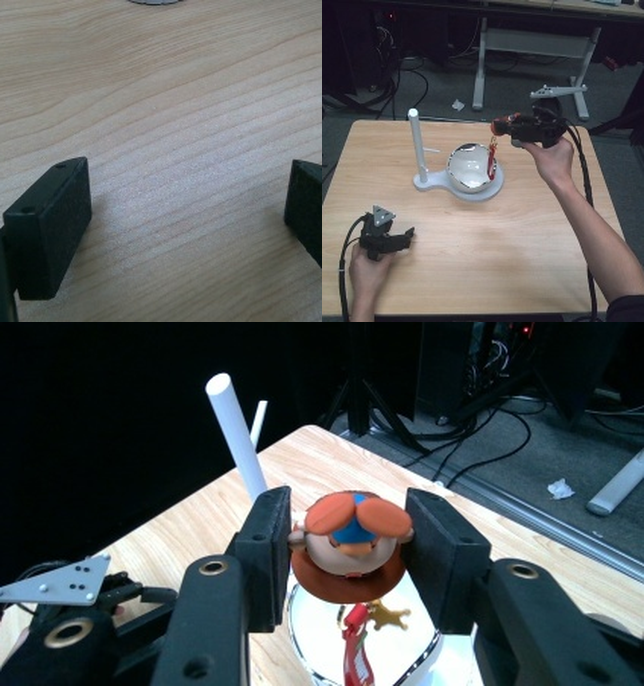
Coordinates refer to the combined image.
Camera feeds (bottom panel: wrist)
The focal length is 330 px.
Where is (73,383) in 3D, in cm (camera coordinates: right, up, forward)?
(-65.5, 31.9, 86.6)

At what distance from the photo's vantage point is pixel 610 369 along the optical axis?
5.341ft

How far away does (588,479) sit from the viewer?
50.17 inches

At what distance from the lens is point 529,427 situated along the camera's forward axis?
1.541 meters

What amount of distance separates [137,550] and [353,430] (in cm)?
132.2

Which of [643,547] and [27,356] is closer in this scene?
[27,356]

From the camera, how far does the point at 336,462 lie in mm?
568

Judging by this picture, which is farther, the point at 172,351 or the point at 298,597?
the point at 172,351

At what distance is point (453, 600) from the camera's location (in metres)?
0.078

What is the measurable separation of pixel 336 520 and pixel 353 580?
28mm

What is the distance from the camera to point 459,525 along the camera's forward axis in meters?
0.082

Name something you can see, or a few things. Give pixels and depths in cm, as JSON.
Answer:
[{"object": "small orange-and-brown figurine", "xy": [350, 543], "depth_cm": 9.3}]

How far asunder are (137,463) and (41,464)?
24.2 centimetres

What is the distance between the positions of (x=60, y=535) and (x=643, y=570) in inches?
69.80

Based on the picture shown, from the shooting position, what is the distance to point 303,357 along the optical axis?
1.381 meters

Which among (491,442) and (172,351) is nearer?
(172,351)

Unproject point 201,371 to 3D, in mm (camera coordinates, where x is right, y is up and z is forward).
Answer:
(-400, 442, 1096)

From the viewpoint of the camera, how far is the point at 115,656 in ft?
0.194
